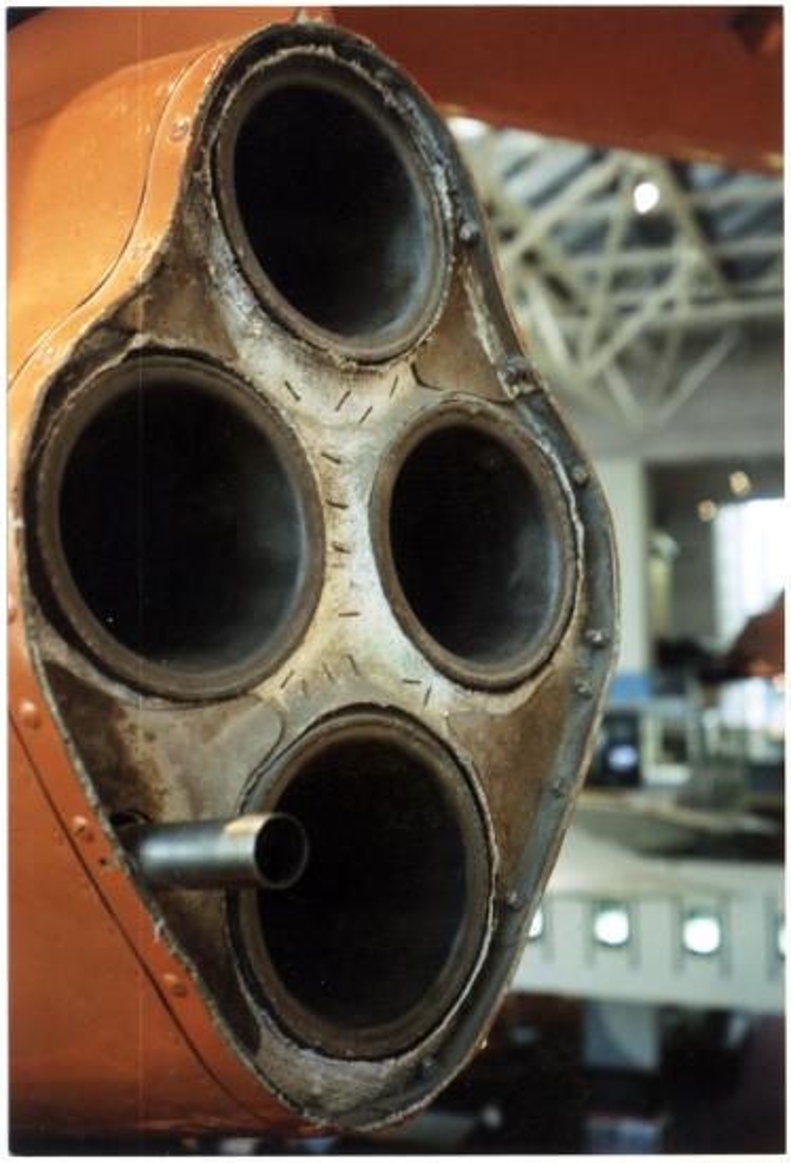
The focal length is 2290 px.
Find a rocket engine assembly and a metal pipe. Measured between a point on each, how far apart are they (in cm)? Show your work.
Rocket engine assembly: pixel (280, 603), depth ≈ 99.6 cm
Metal pipe: pixel (221, 853), depth ≈ 87.1 cm
Difference across the image ≈ 9.5 cm
Depth difference = 99.6 − 87.1 = 12.5 cm
Straight-line distance = √(difference across the image² + depth difference²) = √(9.5² + 12.5²) = 15.7 cm
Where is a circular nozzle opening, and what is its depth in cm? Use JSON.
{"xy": [371, 893], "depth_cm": 108.6}
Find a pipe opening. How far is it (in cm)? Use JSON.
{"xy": [176, 529], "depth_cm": 108.8}
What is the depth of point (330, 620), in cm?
99.4
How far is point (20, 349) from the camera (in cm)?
92.8
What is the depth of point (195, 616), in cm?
104.9
